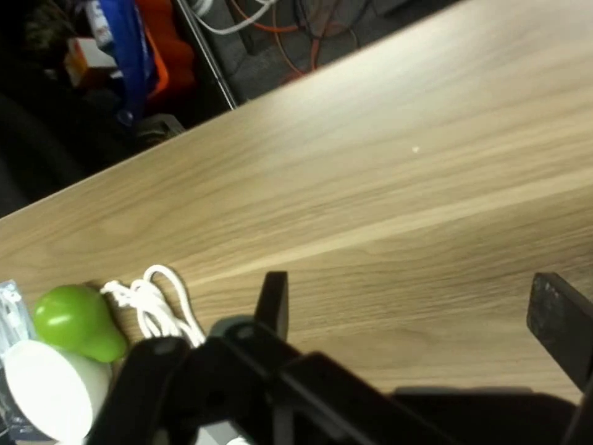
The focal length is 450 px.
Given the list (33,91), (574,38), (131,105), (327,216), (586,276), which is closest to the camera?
(574,38)

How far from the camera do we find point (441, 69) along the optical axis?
0.948ft

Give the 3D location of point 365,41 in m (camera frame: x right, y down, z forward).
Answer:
(0.211, -0.550, 1.372)

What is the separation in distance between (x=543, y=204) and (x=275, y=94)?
0.671 feet

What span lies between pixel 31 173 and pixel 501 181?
2.848 ft

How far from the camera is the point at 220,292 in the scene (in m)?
0.426

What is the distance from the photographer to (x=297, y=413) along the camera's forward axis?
9.1 centimetres

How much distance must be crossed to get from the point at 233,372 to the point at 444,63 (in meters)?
0.250

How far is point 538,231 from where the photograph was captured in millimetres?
291

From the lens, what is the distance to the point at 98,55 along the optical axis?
4.214 feet

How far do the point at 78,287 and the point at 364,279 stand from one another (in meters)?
0.298

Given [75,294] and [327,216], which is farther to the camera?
[75,294]

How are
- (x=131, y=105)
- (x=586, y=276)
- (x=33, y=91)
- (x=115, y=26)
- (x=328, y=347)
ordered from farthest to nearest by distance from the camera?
1. (x=131, y=105)
2. (x=115, y=26)
3. (x=33, y=91)
4. (x=328, y=347)
5. (x=586, y=276)

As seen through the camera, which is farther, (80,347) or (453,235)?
(80,347)

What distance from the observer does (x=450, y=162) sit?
0.303 m

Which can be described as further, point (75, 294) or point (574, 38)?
point (75, 294)

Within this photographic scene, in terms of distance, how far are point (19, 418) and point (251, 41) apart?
127.0 centimetres

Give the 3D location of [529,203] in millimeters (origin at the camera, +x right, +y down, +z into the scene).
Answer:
(153, -12, 288)

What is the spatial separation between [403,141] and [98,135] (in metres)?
0.913

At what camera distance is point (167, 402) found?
0.093 m

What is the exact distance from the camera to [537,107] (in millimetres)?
271

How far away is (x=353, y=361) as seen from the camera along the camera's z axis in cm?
38.5

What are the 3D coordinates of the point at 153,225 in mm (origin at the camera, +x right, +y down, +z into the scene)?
(-135, 3, 439)
